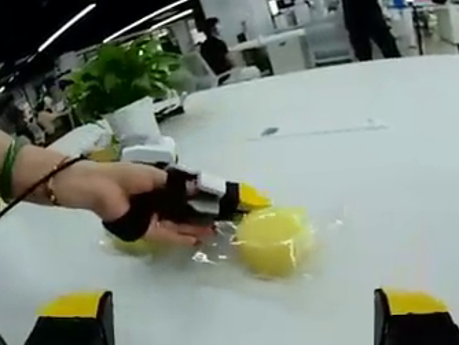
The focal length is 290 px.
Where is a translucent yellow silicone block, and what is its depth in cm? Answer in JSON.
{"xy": [274, 237], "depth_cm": 27.4}
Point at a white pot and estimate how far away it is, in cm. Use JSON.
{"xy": [133, 124], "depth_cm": 80.3}
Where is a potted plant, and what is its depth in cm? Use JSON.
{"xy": [118, 81], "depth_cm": 70.4}
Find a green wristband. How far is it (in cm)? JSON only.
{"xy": [4, 177], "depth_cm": 21.6}
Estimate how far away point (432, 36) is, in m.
4.410
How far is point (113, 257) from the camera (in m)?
0.378
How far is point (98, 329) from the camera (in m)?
0.075
